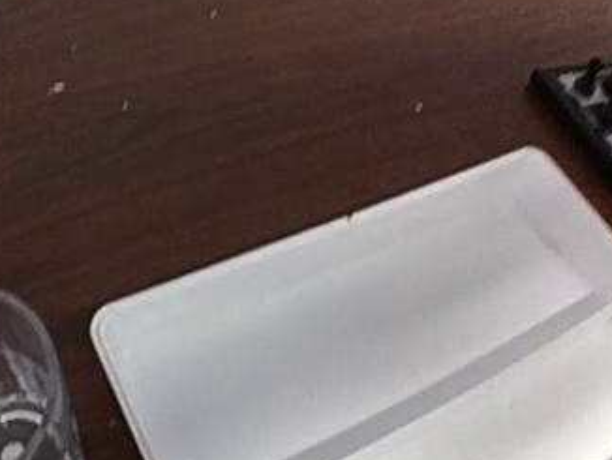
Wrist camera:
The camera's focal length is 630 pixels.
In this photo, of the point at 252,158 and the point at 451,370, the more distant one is the point at 252,158.
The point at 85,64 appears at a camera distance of 431 mm.
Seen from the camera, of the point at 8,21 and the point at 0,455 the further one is the point at 8,21.
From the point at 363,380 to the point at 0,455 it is 176 mm.
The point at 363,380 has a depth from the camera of 304 mm.
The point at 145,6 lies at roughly 481 mm from the camera.
